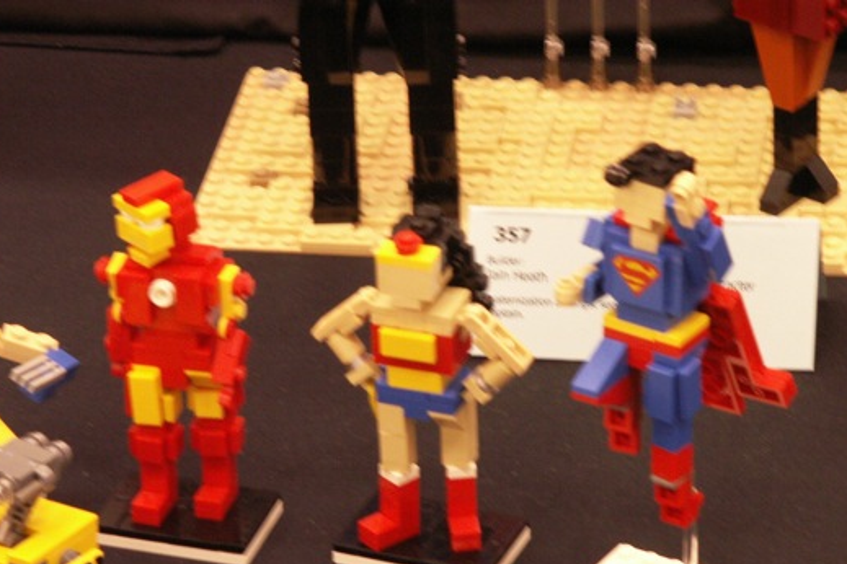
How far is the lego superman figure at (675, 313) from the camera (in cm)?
121.8
